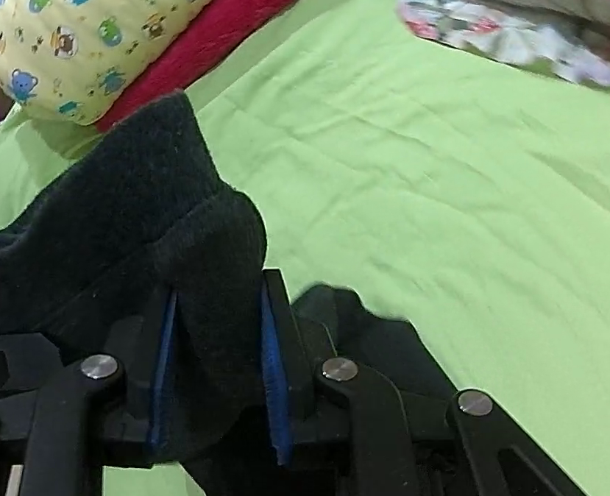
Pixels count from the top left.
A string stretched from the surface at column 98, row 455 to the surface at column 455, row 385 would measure 20.1 centimeters.
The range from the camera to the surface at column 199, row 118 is 41.2 centimeters.
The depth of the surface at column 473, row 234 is 25.6 centimeters.
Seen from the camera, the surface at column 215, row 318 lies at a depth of 11.9 centimeters.
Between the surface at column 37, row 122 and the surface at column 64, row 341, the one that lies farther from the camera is the surface at column 37, row 122.
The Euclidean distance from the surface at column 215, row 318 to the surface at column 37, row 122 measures 55.3 centimeters.
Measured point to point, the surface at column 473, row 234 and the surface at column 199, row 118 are 28.1 centimeters apart.
